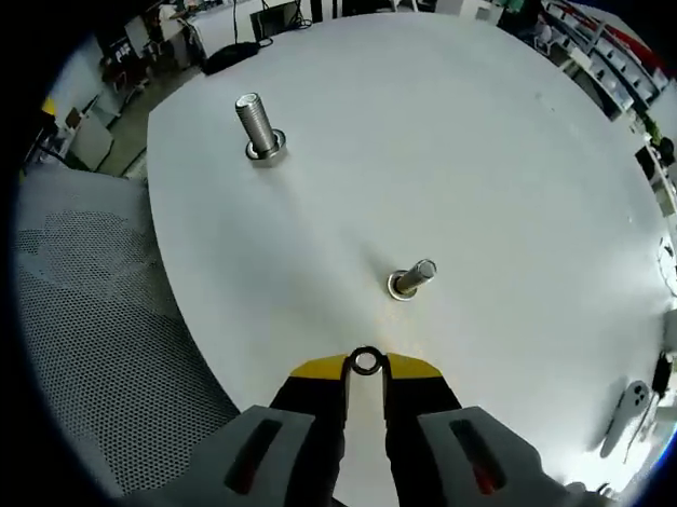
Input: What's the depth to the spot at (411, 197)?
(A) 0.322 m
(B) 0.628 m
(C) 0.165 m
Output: C
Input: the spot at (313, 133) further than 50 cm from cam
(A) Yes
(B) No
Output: B
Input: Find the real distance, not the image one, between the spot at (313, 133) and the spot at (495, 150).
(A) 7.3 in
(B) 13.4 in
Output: A
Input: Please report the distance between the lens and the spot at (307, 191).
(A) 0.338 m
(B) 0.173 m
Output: B
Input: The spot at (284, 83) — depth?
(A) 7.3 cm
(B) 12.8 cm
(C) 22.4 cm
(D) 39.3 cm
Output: C
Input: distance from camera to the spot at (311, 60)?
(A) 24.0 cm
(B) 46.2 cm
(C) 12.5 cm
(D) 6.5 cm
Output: A
